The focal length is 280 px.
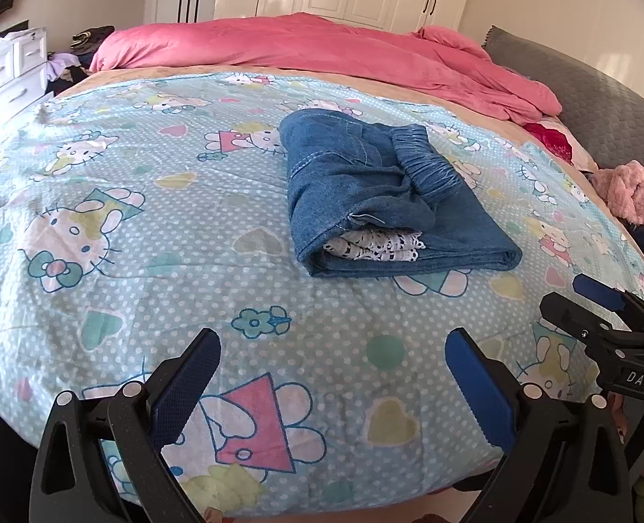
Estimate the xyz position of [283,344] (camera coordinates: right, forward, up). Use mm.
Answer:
(-19, 134, -41)

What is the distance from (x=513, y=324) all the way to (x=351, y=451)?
142 millimetres

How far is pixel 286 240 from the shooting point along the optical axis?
180mm

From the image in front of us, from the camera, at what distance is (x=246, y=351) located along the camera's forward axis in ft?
0.419

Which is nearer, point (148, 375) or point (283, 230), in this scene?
point (148, 375)

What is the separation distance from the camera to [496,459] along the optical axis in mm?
123

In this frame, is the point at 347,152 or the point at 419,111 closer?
the point at 347,152

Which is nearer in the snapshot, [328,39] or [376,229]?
[376,229]

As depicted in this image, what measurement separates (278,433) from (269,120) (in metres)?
0.335

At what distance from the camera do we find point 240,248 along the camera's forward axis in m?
0.168

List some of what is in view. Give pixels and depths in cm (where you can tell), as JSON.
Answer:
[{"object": "grey headboard cushion", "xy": [602, 104]}, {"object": "Hello Kitty bedsheet", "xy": [105, 221], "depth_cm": 16.0}]

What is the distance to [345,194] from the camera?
0.453ft

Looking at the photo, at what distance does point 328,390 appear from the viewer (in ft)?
0.406

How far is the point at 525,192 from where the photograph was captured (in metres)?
0.334

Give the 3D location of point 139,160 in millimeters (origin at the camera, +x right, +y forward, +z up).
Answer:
(-185, 222, 100)

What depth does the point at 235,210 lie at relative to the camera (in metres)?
0.191

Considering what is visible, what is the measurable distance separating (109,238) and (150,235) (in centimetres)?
3.5

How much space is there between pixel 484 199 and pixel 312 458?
0.304m
